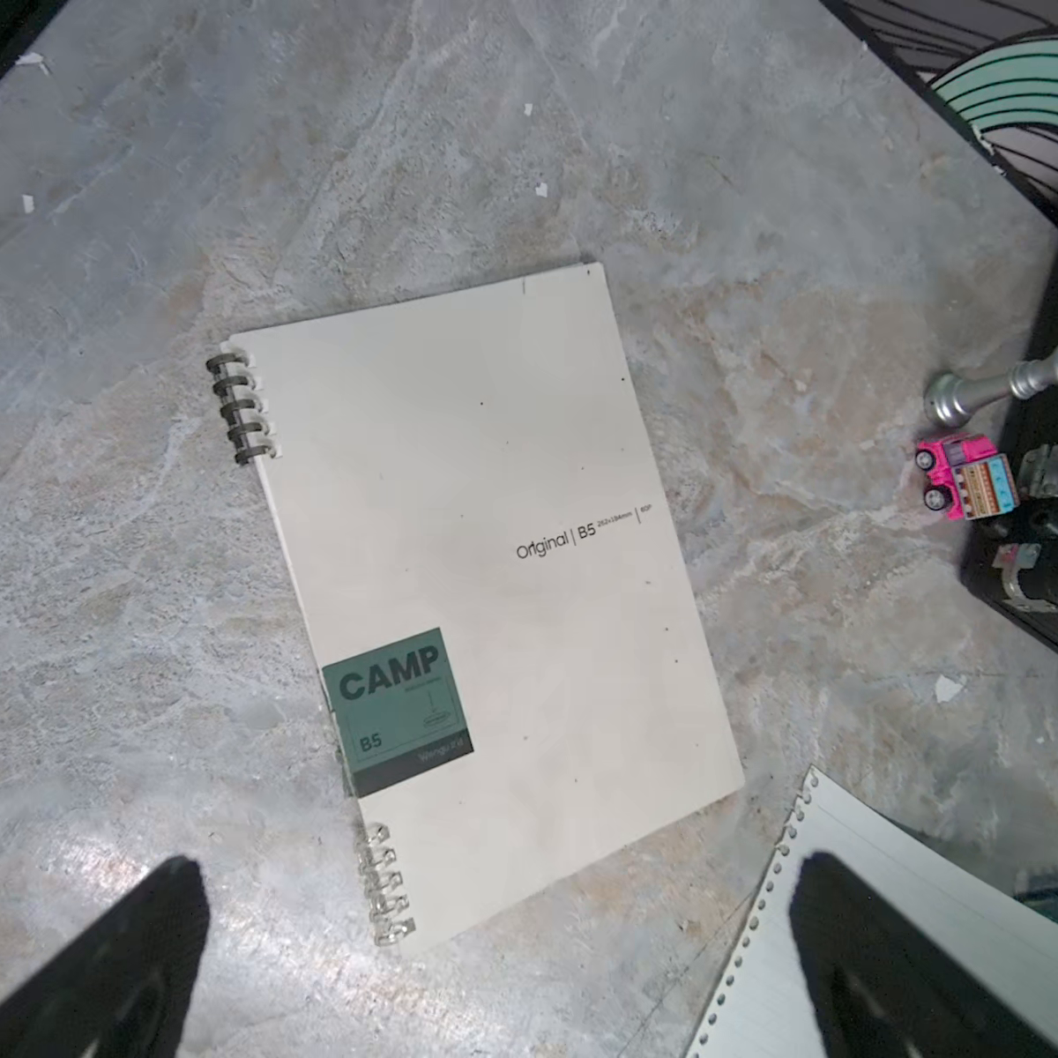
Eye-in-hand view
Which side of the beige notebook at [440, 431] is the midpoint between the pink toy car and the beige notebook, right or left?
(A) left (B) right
(B) right
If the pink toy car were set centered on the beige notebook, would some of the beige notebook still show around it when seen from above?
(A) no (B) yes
(B) yes
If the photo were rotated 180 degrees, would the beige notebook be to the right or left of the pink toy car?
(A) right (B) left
(A) right
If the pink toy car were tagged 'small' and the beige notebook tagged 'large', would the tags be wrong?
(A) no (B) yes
(A) no
